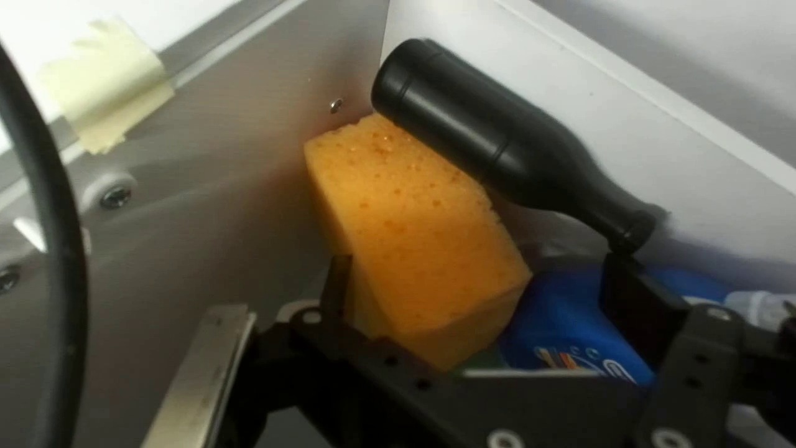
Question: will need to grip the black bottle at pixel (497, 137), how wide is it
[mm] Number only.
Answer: 33

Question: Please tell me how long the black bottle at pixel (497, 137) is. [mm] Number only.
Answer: 113

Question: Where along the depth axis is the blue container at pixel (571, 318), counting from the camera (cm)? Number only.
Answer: 16.5

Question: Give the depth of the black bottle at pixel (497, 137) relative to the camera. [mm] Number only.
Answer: 162

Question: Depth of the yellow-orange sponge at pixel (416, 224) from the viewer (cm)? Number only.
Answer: 17.0

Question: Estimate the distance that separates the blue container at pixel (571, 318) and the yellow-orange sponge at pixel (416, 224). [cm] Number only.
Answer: 6.5

